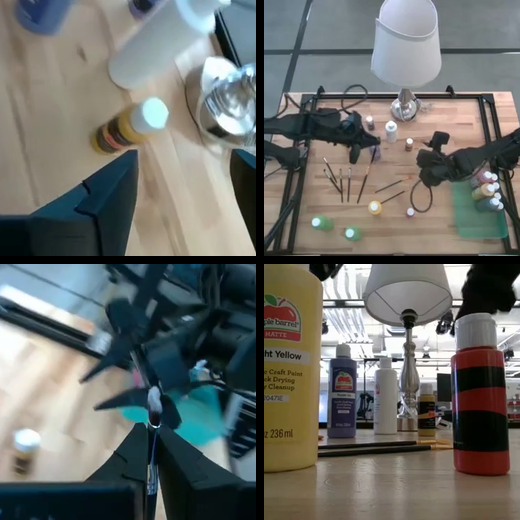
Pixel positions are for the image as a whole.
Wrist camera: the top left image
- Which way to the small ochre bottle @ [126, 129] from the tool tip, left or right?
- left
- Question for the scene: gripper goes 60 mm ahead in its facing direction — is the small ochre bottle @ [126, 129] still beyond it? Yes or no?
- yes
